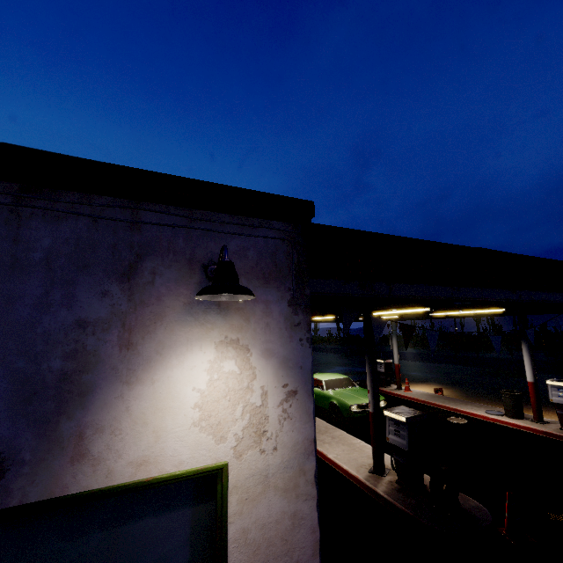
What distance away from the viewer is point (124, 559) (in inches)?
82.3

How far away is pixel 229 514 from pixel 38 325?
2146mm

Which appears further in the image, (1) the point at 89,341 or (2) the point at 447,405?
(2) the point at 447,405

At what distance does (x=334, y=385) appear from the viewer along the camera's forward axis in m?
12.4

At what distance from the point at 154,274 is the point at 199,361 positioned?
855 mm

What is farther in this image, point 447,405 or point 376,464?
point 447,405

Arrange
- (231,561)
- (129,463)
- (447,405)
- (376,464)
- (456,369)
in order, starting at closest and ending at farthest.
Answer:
(129,463) < (231,561) < (376,464) < (447,405) < (456,369)

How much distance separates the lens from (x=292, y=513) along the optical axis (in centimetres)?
259

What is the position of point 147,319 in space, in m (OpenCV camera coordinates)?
(-1.13, 0.32, 2.36)

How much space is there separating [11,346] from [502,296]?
5.98m

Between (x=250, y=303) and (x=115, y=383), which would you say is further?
(x=250, y=303)

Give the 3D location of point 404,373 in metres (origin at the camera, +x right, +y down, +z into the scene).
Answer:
(9.32, 6.99, 21.39)

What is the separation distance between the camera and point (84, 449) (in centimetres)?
206

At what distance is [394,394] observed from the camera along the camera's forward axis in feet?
49.1

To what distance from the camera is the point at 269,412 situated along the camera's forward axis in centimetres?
266

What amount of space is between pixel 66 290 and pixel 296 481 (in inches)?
103

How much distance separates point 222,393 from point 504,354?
38.1 metres

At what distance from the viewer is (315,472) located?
275 cm

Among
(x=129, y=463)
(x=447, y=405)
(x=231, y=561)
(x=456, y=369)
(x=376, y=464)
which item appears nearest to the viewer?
(x=129, y=463)

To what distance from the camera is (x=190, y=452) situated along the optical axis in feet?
7.66

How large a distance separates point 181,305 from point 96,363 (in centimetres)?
76

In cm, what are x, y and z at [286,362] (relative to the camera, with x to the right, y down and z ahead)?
(5, 81, 281)

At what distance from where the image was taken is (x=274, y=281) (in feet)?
9.50
